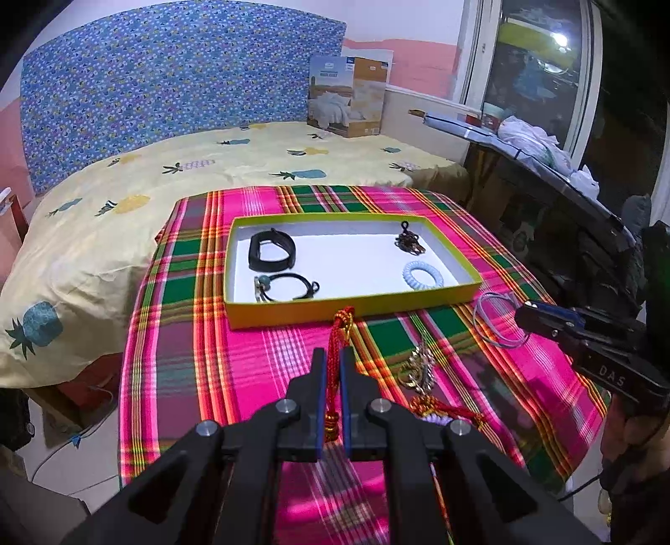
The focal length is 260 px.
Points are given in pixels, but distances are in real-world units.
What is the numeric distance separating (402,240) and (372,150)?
39.60 inches

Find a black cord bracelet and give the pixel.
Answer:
(284, 287)

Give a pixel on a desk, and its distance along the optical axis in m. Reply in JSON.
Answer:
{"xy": [197, 377], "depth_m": 0.177}

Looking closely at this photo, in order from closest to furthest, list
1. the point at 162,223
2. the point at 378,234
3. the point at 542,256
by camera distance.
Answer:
the point at 378,234 < the point at 162,223 < the point at 542,256

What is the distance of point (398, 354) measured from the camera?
22.3 centimetres

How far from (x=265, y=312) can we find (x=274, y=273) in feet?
0.252

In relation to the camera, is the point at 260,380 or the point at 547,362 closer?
the point at 260,380

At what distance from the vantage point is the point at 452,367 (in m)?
0.218

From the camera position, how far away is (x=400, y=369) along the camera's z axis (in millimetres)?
210

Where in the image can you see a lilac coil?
[435,417]

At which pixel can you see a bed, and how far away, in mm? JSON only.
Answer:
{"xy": [125, 196], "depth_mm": 538}

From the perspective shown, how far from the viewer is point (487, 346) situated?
240 mm

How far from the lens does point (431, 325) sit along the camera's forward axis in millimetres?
254

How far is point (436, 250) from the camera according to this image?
35.0 centimetres

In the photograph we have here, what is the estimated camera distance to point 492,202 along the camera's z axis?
3.582 feet

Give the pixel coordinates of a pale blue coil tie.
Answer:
[423,275]

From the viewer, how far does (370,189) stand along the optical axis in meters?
0.497

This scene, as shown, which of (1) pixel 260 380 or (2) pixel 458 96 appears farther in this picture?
(2) pixel 458 96

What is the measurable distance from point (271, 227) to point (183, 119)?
123.6cm

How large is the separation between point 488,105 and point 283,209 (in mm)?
839

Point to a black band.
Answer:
(271,250)

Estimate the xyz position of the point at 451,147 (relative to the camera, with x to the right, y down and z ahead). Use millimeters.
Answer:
(663, -776, 1165)

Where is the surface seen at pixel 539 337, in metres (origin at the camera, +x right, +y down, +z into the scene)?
(0.279, 0.067, 0.257)
